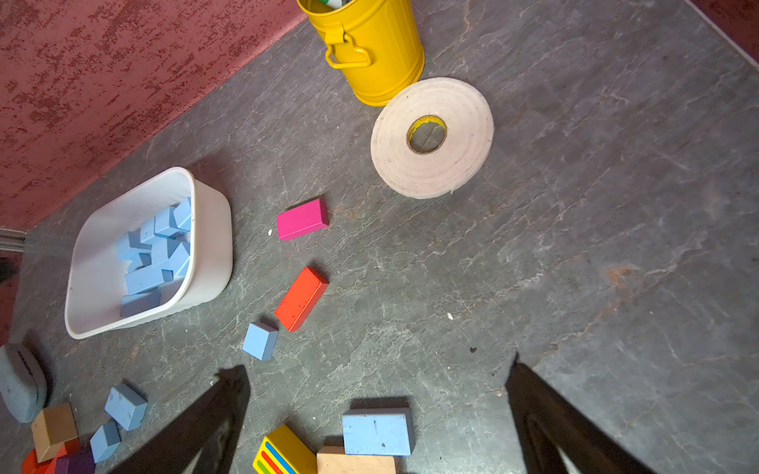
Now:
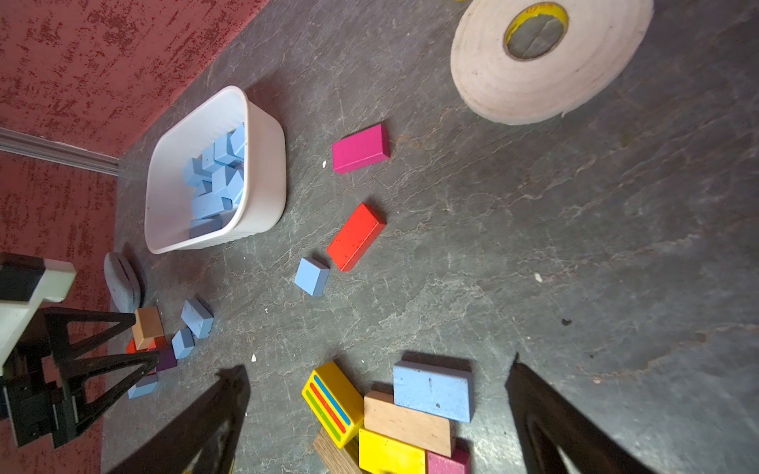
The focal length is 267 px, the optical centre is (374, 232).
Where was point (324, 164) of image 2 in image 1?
[270, 232]
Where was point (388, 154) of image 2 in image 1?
[327, 223]
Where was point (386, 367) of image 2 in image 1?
[336, 419]
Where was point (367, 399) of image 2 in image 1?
[319, 456]
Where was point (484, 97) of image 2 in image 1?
[397, 179]
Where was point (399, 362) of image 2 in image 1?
[347, 411]
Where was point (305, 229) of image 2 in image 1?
[253, 294]
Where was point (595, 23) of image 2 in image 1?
[462, 132]
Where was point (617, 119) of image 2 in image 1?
[485, 195]
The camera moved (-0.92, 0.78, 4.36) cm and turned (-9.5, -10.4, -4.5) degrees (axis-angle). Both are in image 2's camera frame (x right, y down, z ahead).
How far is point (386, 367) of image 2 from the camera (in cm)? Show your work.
Same point in image 1: (336, 419)
Lens distortion: small, but non-square pixels can throw off triangulation
Depth: about 23.9 cm
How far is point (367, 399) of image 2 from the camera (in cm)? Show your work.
Same point in image 1: (319, 456)
Lens distortion: small, but non-square pixels can throw off triangulation
Depth: about 23.0 cm
